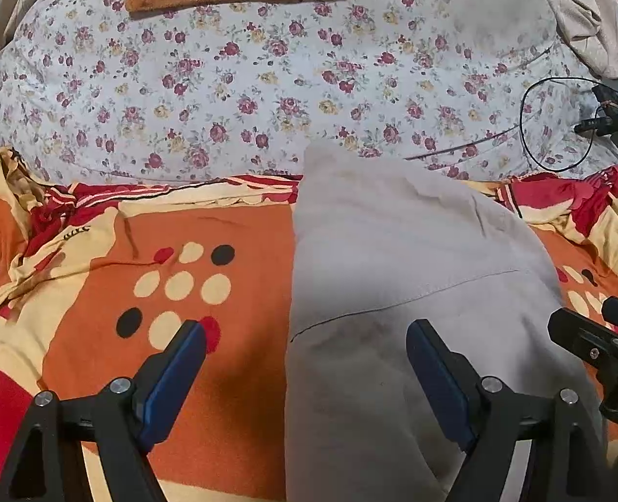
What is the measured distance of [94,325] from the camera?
0.703 feet

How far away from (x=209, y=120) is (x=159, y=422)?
416 millimetres

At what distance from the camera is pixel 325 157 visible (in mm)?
282

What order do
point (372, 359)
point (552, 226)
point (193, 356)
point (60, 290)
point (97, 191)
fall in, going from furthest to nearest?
point (97, 191) > point (552, 226) > point (60, 290) > point (372, 359) > point (193, 356)

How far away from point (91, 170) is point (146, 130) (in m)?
0.125

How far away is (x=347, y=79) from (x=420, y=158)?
16.6 cm

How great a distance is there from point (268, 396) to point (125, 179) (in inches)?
16.10

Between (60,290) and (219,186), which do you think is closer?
(60,290)

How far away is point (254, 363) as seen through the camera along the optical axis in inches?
8.09

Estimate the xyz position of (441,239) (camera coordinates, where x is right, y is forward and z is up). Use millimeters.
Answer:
(95, 200, 8)

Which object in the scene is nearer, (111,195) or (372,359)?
(372,359)

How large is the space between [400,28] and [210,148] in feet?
1.233

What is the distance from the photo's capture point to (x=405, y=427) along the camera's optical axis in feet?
0.364

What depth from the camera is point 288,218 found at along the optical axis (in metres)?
0.358

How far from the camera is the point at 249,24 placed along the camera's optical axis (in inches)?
14.40

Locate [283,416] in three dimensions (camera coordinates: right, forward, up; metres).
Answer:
(-0.017, 0.175, -0.109)

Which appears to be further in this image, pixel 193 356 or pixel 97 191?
pixel 97 191

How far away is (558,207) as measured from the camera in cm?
35.0

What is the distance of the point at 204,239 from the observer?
31.8 cm

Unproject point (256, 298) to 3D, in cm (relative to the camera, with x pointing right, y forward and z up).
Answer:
(-4.5, 25.3, -4.1)

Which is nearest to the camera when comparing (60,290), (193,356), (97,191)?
(193,356)

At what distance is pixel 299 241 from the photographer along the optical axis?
0.744 ft

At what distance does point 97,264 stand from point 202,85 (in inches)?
11.71
